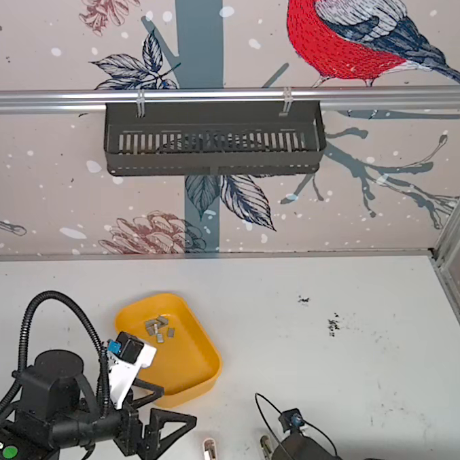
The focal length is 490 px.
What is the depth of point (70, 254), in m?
1.273
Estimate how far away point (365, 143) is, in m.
1.047
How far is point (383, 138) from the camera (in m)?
1.031
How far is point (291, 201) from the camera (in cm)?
117.1
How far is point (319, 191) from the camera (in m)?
1.147
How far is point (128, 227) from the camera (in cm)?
121.9
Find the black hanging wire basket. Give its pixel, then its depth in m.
(285, 138), 0.953 m
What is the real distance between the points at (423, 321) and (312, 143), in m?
0.487
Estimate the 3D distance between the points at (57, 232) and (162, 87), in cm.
45.3
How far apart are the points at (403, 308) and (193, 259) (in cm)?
51.8
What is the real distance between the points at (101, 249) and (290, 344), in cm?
53.3
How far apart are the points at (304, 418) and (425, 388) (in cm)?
36.6
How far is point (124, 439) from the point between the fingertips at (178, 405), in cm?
10.6
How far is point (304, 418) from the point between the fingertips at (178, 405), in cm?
21.5
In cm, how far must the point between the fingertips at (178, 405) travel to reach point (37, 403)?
22.3
